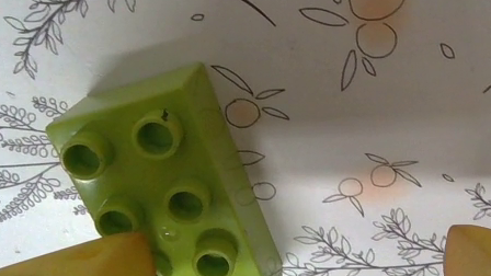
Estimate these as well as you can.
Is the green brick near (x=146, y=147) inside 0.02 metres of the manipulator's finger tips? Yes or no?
no
